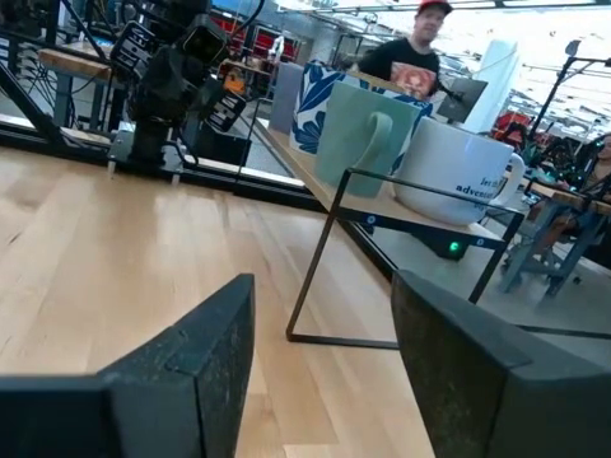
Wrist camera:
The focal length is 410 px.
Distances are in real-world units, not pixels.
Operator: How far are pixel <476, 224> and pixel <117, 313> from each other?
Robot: 355 millimetres
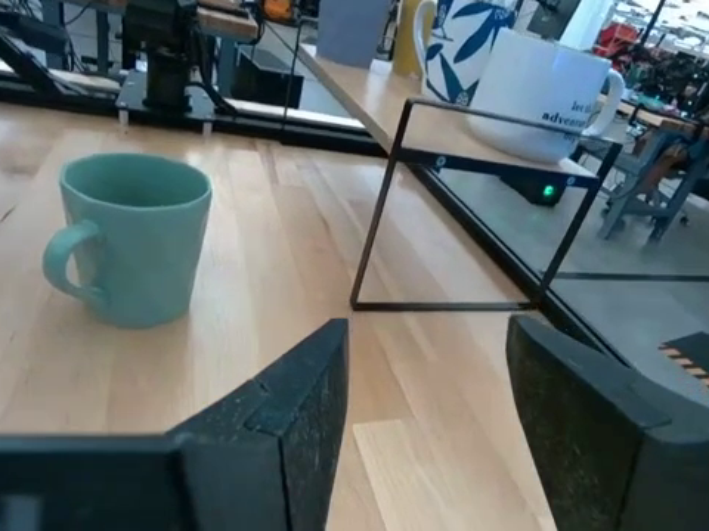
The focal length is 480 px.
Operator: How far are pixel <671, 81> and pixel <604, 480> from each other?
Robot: 4321 millimetres
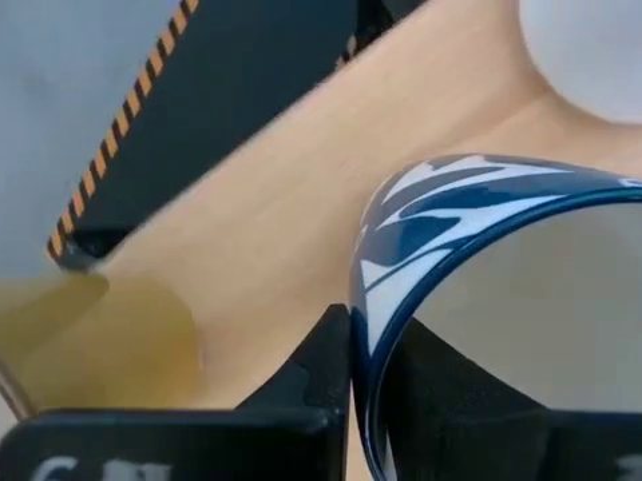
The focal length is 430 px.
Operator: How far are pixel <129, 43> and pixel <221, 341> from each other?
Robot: 1398 millimetres
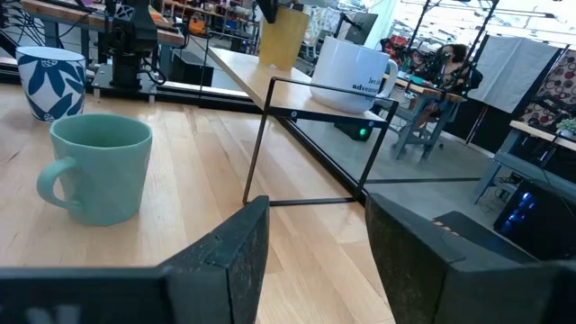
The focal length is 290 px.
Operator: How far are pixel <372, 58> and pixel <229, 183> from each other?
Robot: 261 millimetres
